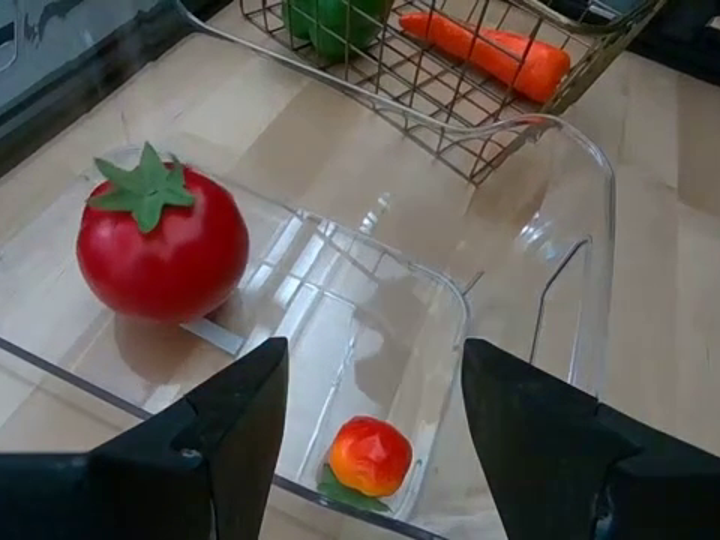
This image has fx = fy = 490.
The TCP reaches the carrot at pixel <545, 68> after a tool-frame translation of 148mm right, 77mm up and 299mm forward.
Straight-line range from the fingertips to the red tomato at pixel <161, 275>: 107mm.
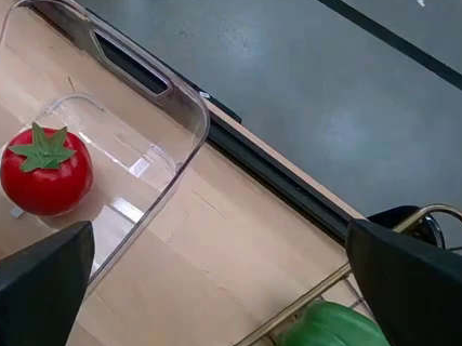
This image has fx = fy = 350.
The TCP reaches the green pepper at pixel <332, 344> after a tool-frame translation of 90mm right, 129mm down and 84mm forward.
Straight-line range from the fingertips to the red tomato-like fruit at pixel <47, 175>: 184mm.
